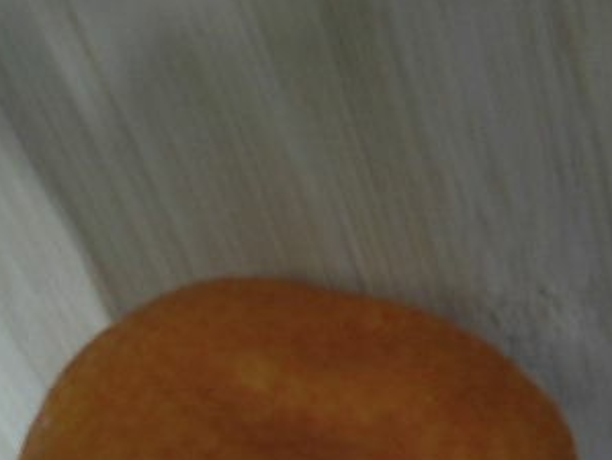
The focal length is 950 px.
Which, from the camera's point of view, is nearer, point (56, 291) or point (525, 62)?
point (525, 62)

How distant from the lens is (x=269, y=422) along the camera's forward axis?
0.123 m

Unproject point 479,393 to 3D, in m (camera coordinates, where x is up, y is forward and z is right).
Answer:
(-0.022, 0.133, 0.023)

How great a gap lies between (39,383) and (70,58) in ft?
0.213

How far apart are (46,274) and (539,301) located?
78 millimetres

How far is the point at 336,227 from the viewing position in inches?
5.73

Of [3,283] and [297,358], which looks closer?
[297,358]

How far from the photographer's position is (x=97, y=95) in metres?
0.134

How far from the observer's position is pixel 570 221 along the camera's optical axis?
0.144 m

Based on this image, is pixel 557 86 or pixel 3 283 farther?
pixel 3 283

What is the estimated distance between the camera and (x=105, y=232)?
148 mm

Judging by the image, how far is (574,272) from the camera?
14.9 cm

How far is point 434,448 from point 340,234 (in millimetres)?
37

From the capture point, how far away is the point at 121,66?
0.433 ft

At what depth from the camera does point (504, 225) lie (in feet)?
0.474

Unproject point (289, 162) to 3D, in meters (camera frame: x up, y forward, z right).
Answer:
(0.010, 0.140, -0.002)

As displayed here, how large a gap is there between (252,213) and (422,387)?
0.036 m

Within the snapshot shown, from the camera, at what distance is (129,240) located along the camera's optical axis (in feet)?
0.487

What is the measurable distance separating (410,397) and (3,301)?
0.234 feet

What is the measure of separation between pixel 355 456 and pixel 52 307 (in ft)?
0.205

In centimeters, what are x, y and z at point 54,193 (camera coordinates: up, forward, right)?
(0.6, 14.4, -3.9)
